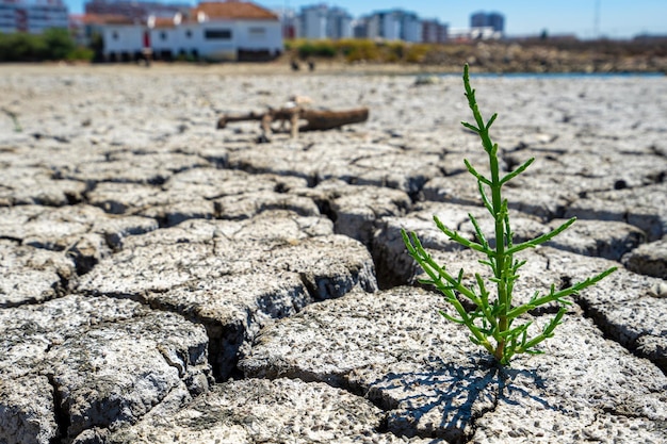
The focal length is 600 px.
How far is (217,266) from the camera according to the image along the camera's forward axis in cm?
192

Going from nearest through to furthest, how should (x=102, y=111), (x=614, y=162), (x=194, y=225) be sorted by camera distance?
(x=194, y=225) → (x=614, y=162) → (x=102, y=111)

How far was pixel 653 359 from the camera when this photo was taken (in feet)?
4.74

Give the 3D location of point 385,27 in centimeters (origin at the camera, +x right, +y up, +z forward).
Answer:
(587, 2215, 6825)

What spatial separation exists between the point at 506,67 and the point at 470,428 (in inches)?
822

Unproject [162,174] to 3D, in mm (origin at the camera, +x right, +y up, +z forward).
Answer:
(-887, 249, 3115)

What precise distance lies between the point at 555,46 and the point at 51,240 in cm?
4291

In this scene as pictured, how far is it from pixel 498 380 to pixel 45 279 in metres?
1.35

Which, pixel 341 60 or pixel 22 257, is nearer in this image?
pixel 22 257

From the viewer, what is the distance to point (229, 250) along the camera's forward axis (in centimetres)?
206

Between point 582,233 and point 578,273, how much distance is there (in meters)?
0.41

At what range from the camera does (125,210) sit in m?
2.59

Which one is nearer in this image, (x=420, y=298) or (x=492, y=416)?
(x=492, y=416)

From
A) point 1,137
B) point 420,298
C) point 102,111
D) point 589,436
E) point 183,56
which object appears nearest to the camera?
point 589,436

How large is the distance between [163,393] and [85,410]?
0.54 ft

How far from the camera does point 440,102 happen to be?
6500mm

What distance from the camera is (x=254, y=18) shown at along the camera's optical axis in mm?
25156

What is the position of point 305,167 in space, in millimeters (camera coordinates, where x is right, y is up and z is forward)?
(-152, 292, 3229)

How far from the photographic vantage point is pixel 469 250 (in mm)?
2072

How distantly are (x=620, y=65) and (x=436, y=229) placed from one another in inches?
906

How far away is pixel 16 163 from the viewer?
11.0 ft

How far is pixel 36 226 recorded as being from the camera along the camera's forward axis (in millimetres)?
2305
